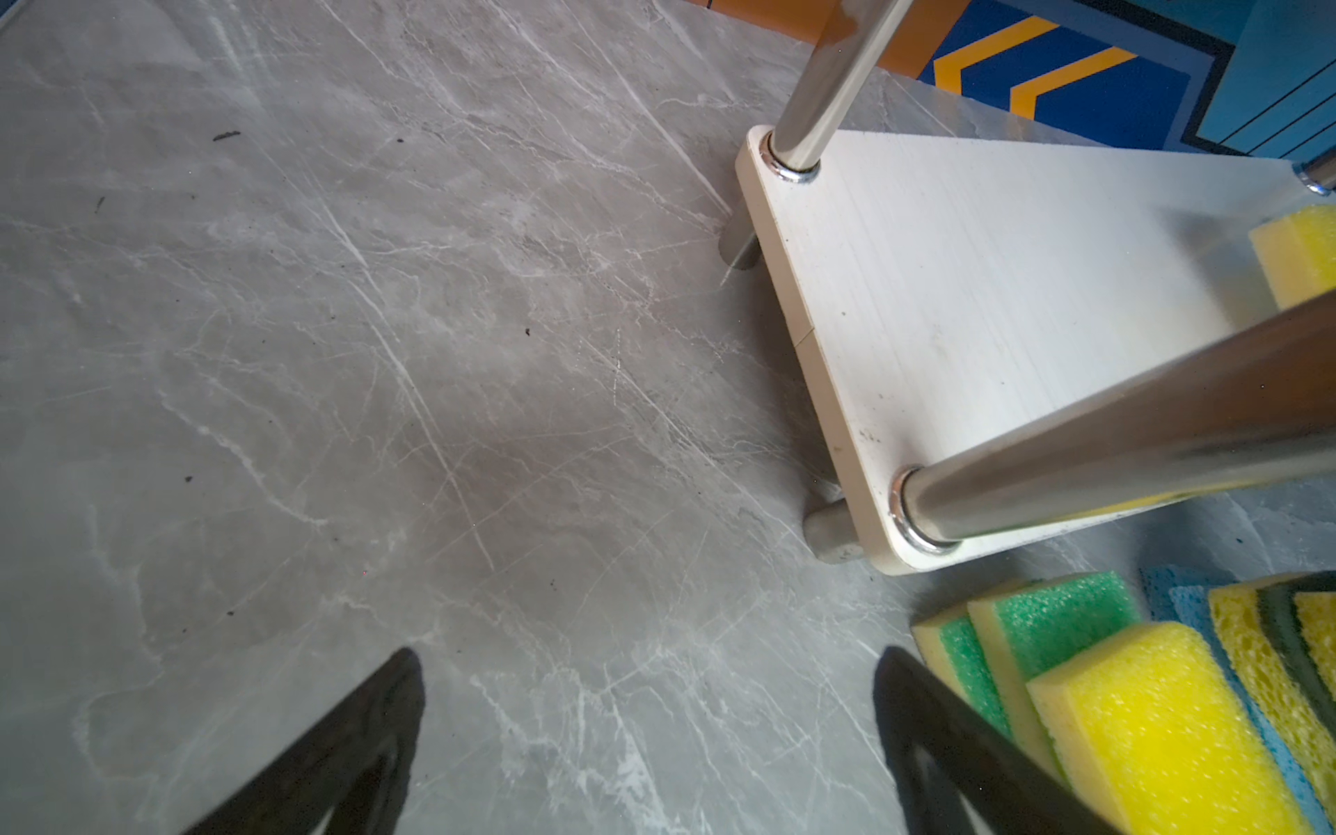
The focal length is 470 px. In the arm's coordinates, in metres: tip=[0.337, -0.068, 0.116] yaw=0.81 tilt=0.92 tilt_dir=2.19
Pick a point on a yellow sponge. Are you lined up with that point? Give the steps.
Yellow sponge: pixel (1157, 743)
Going straight down, the gripper lands at: (584, 662)
Gap right in the picture ≈ 0.183 m
Gap up in the picture ≈ -0.024 m
Picture right, in the arm's axes = (cos(yaw), sin(yaw)) = (cos(0.81), sin(0.81)) = (0.689, 0.724)
Picture up, in the arm's axes = (-sin(yaw), cos(yaw)) = (-0.724, 0.689)
Move = gap right * picture right + gap up * picture up = 0.183 * (0.689, 0.724) + (-0.024) * (-0.724, 0.689) = (0.143, 0.116) m
New position = tip + move = (0.337, -0.068) + (0.143, 0.116) = (0.480, 0.048) m
Distance to move = sqrt(0.143^2 + 0.116^2) = 0.184 m
Lined up (within 0.02 m)? 0.184 >= 0.02, so no
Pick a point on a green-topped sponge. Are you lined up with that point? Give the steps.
Green-topped sponge: pixel (1037, 624)
Going straight down, the gripper lands at: (584, 662)
Gap right in the picture ≈ 0.179 m
Gap up in the picture ≈ 0.010 m
Picture right, in the arm's axes = (cos(yaw), sin(yaw)) = (cos(0.81), sin(0.81)) = (0.689, 0.724)
Picture up, in the arm's axes = (-sin(yaw), cos(yaw)) = (-0.724, 0.689)
Move = gap right * picture right + gap up * picture up = 0.179 * (0.689, 0.724) + 0.010 * (-0.724, 0.689) = (0.116, 0.136) m
New position = tip + move = (0.337, -0.068) + (0.116, 0.136) = (0.453, 0.068) m
Distance to move = sqrt(0.116^2 + 0.136^2) = 0.179 m
Lined up (within 0.02 m)? 0.179 >= 0.02, so no
